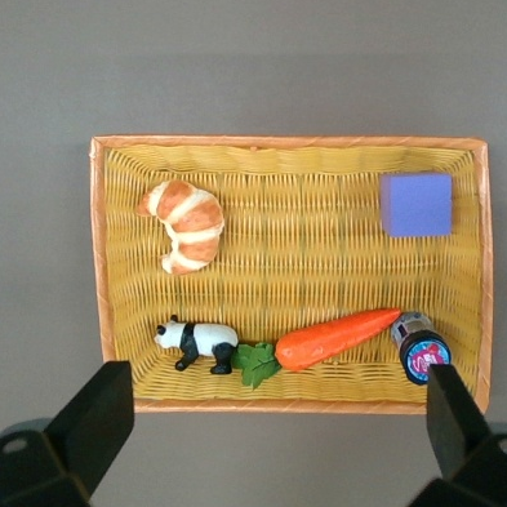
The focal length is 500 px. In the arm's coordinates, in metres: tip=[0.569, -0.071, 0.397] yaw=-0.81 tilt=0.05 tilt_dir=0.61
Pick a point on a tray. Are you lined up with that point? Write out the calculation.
Tray: at (294, 250)
Where the gripper would land: (300, 244)
Error right in the picture ≈ -0.006 m
Error up in the picture ≈ -0.007 m
Picture right, in the arm's axes = (cos(yaw), sin(yaw)) = (cos(-0.81), sin(-0.81)) = (0.689, -0.724)
Picture up, in the arm's axes = (-sin(yaw), cos(yaw)) = (0.724, 0.689)
Move = error right × picture right + error up × picture up = -0.006 × (0.689, -0.724) + (-0.007) × (0.724, 0.689) = (-0.009, 0.000) m
New position = tip + move = (0.569, -0.071) + (-0.009, 0.000) = (0.560, -0.071) m
Distance to move = √((-0.009)² + 0.000²) = 0.009 m
Lined up (within 0.02 m)? 0.009 < 0.02, so yes
